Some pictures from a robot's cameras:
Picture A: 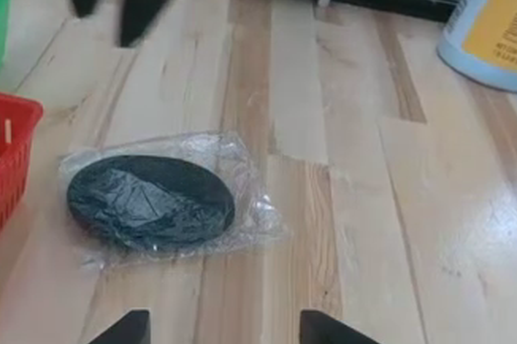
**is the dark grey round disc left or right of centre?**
left

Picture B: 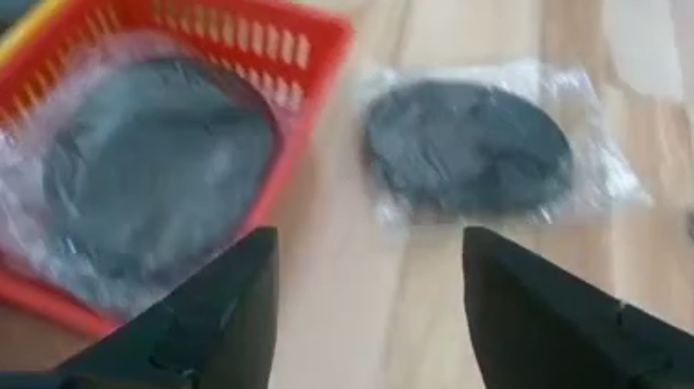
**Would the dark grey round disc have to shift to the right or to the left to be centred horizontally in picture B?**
left

